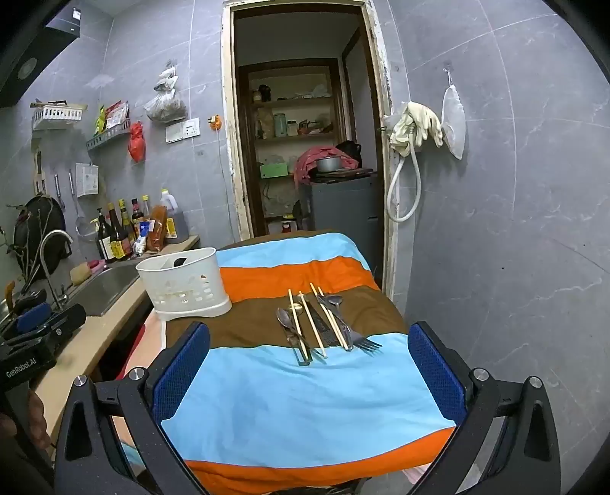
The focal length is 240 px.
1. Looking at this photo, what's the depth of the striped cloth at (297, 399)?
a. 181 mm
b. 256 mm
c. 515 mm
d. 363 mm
b.
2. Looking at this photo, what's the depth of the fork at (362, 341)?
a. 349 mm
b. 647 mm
a.
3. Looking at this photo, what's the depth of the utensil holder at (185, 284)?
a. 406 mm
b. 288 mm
a.
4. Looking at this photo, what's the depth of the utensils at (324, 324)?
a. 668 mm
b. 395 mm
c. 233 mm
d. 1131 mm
b.
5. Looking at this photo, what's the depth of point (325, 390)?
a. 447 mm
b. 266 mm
b.
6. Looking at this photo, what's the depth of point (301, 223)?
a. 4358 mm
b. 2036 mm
b.
